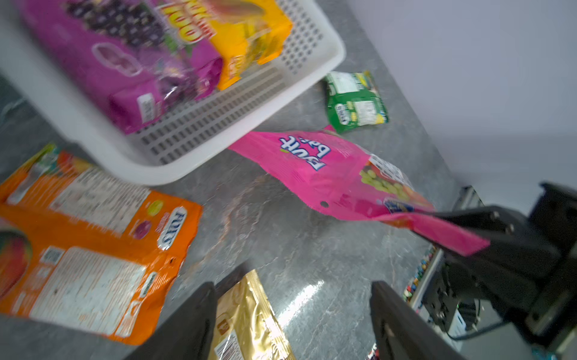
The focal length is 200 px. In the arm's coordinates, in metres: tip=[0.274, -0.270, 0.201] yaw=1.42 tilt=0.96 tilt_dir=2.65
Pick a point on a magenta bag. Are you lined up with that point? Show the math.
Magenta bag: at (131, 63)
Where the gripper would land if it went straight down: (225, 279)
Error right in the image ≈ -0.131 m
Error up in the image ≈ 0.194 m
Image right, in the arm's axes = (cos(yaw), sin(yaw)) = (cos(1.42), sin(1.42)) = (0.150, 0.989)
Image up, in the arm's axes = (-sin(yaw), cos(yaw)) = (-0.989, 0.150)
Move = error right × image right + error up × image up = -0.131 × (0.150, 0.989) + 0.194 × (-0.989, 0.150) = (-0.212, -0.100) m
Goal = tip + move = (0.274, -0.270) + (-0.212, -0.100) = (0.062, -0.370) m
Length of the move = √((-0.212)² + (-0.100)²) = 0.234 m
Lined up (within 0.02 m)? 0.234 ≥ 0.02, so no
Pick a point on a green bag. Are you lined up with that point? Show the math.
Green bag: at (355, 109)
Where the gripper would land if it went straight down: (225, 279)
Error right in the image ≈ 0.223 m
Error up in the image ≈ 0.302 m
Image right, in the arm's axes = (cos(yaw), sin(yaw)) = (cos(1.42), sin(1.42)) = (0.150, 0.989)
Image up, in the arm's axes = (-sin(yaw), cos(yaw)) = (-0.989, 0.150)
Move = error right × image right + error up × image up = 0.223 × (0.150, 0.989) + 0.302 × (-0.989, 0.150) = (-0.265, 0.266) m
Goal = tip + move = (0.274, -0.270) + (-0.265, 0.266) = (0.009, -0.004) m
Length of the move = √((-0.265)² + 0.266²) = 0.375 m
Lined up (within 0.02 m)? 0.375 ≥ 0.02, so no
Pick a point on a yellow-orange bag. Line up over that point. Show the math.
Yellow-orange bag: at (97, 236)
Where the gripper would land if it went straight down: (225, 279)
Error right in the image ≈ -0.125 m
Error up in the image ≈ 0.036 m
Image right, in the arm's axes = (cos(yaw), sin(yaw)) = (cos(1.42), sin(1.42)) = (0.150, 0.989)
Image up, in the arm's axes = (-sin(yaw), cos(yaw)) = (-0.989, 0.150)
Move = error right × image right + error up × image up = -0.125 × (0.150, 0.989) + 0.036 × (-0.989, 0.150) = (-0.054, -0.118) m
Goal = tip + move = (0.274, -0.270) + (-0.054, -0.118) = (0.220, -0.388) m
Length of the move = √((-0.054)² + (-0.118)²) = 0.130 m
Lined up already (within 0.02 m)? 0.130 ≥ 0.02, so no
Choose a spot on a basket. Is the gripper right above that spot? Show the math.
Basket: at (153, 156)
Where the gripper would land if it went straight down: (225, 279)
Error right in the image ≈ -0.104 m
Error up in the image ≈ 0.130 m
Image right, in the arm's axes = (cos(yaw), sin(yaw)) = (cos(1.42), sin(1.42)) = (0.150, 0.989)
Image up, in the arm's axes = (-sin(yaw), cos(yaw)) = (-0.989, 0.150)
Move = error right × image right + error up × image up = -0.104 × (0.150, 0.989) + 0.130 × (-0.989, 0.150) = (-0.144, -0.083) m
Goal = tip + move = (0.274, -0.270) + (-0.144, -0.083) = (0.130, -0.353) m
Length of the move = √((-0.144)² + (-0.083)²) = 0.166 m
Lined up (within 0.02 m)? 0.166 ≥ 0.02, so no
